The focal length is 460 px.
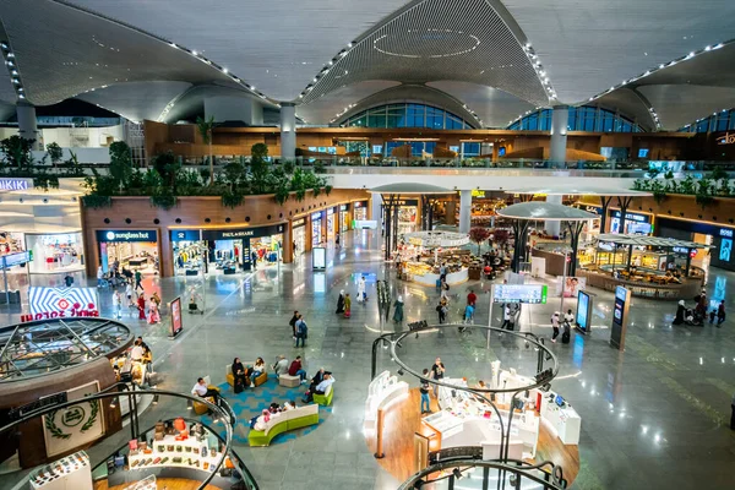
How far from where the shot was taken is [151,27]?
88.6 feet

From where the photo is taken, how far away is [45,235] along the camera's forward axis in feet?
85.5

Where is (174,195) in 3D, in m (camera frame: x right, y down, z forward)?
(-10.20, -2.62, 24.38)

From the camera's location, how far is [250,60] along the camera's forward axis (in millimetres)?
32750

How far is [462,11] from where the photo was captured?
26.9 meters

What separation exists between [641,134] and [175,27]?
50449 millimetres

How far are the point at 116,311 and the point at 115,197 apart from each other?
8.01 meters

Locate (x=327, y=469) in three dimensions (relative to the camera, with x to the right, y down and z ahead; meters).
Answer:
(-0.77, 4.32, 8.86)

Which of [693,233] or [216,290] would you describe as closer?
[216,290]

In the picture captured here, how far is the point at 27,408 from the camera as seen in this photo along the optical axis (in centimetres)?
838

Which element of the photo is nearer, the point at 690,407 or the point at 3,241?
the point at 690,407

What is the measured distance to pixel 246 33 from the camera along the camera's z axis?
2781cm

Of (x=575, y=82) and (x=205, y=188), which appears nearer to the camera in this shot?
(x=205, y=188)

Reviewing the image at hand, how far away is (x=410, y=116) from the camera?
60.0m

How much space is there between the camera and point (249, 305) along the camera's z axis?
65.7 feet

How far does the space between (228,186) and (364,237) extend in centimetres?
1745

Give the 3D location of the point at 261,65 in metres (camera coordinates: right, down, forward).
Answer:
(-7.73, -13.09, 33.62)

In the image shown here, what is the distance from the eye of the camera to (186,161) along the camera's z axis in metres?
33.8

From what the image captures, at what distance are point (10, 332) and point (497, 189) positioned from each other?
2869 cm

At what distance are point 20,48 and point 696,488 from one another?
43.3m

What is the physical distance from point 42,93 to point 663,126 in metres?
66.6

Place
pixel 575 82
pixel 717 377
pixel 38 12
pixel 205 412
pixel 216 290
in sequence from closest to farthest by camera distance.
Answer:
1. pixel 205 412
2. pixel 717 377
3. pixel 216 290
4. pixel 38 12
5. pixel 575 82

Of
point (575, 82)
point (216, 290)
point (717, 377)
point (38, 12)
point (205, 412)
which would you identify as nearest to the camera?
point (205, 412)
